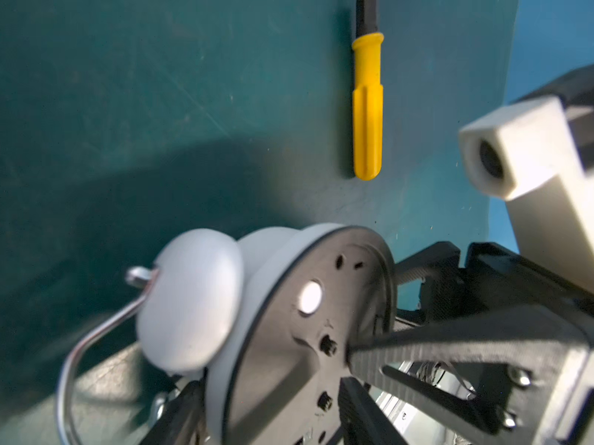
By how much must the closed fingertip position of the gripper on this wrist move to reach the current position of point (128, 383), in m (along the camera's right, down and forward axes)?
(-0.064, 0.008, 0.005)

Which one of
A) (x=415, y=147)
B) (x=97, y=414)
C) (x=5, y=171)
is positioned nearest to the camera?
(x=5, y=171)

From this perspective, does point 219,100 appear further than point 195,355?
Yes

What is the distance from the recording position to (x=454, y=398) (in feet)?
0.389

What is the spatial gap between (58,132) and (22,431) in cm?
9.7

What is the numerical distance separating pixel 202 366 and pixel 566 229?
0.466ft

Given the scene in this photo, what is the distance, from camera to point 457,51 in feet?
0.942

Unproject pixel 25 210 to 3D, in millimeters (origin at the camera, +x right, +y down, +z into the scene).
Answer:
(-84, -4, 69)

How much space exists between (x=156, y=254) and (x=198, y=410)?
2.26 inches

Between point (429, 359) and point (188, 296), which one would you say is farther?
point (429, 359)

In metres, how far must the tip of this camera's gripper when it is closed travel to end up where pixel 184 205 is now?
0.076

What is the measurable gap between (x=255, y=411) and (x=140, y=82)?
0.116m

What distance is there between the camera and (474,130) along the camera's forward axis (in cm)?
11.5

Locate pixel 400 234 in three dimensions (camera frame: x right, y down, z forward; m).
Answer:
(0.105, 0.013, 0.268)

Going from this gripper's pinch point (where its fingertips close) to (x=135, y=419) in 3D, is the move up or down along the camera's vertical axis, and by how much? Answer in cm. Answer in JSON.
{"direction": "down", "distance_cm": 2.6}

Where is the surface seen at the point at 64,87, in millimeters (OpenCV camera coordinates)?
(-72, -39, 73)

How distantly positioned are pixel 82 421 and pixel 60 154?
0.095 m

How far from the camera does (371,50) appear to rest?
159 millimetres

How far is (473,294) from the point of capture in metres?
0.161

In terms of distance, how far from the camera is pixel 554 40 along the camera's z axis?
43.2 cm

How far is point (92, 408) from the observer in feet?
0.290

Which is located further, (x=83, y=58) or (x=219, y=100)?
(x=219, y=100)

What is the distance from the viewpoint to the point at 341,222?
0.190 metres

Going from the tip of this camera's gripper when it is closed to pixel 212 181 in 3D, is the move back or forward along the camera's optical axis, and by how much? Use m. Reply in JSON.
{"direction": "forward", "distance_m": 0.021}

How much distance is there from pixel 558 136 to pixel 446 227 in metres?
0.298

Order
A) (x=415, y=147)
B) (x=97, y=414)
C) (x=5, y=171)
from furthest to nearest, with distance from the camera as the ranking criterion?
(x=415, y=147), (x=97, y=414), (x=5, y=171)

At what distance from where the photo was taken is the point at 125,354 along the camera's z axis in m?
0.095
